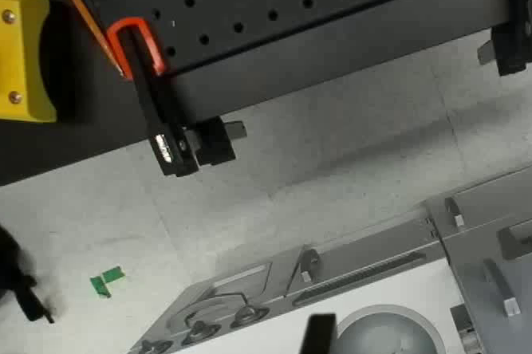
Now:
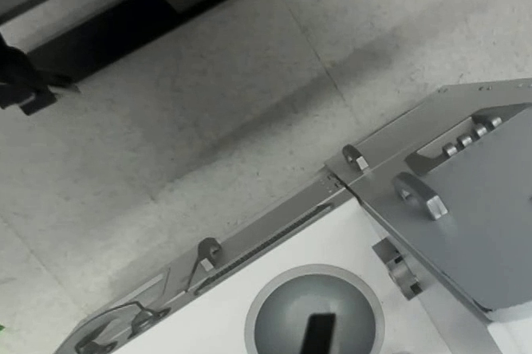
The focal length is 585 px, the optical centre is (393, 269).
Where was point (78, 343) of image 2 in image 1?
[188, 315]
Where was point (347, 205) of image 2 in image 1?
[437, 263]
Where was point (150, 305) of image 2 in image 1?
[252, 299]
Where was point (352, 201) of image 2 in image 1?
[443, 260]
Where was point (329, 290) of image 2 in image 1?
[404, 328]
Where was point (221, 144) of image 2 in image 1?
[339, 162]
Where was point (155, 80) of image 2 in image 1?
[298, 96]
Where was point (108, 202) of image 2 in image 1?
[233, 190]
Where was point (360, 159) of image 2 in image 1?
[459, 217]
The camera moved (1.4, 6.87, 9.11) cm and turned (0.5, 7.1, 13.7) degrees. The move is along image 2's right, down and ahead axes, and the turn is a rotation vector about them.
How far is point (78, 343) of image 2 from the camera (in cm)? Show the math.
Match in image 1: (188, 315)
Lens distortion: small
Without the rotation = (188, 315) rotated by (-0.5, -7.1, -13.7) degrees = (122, 381)
Disparity in x = 122 - 78 = 44 px
Pixels from centre = 122 - 393 = -271 px
Depth = (focal length * move right - pixels from centre * move ahead) / disparity = (585 * 1.4 - (-271) * 9.11) / 44 = (819 - (-2468.81)) / 44 = 3287.81 / 44 = 74.7 cm
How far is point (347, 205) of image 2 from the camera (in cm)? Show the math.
Match in image 1: (437, 263)
Lens distortion: small
Without the rotation = (437, 263) rotated by (-0.5, -7.1, -13.7) degrees = (363, 266)
Disparity in y = 266 - 205 = 61 px
Pixels from centre = 266 - 269 = -3 px
Depth = (focal length * move down - pixels from centre * move ahead) / disparity = (585 * 6.87 - (-3) * 9.11) / 61 = (4018.95 - (-27.33)) / 61 = 4046.28 / 61 = 66.3 cm
